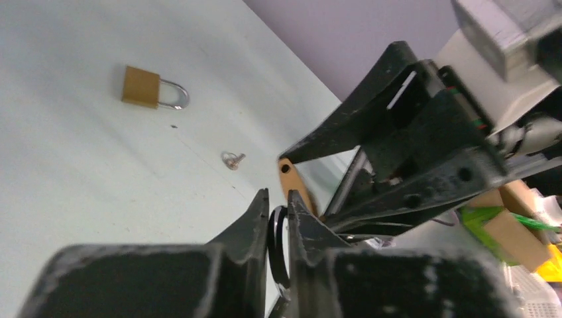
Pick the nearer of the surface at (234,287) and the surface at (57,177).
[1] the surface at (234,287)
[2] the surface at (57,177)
1
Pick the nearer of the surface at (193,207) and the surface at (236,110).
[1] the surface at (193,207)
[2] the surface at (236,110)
1
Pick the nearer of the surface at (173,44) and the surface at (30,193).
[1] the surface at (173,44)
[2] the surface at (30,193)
2
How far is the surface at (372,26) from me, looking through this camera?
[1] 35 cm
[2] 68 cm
2
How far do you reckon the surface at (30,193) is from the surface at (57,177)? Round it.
3 cm
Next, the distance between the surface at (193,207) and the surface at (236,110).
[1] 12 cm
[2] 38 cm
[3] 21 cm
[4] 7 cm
3
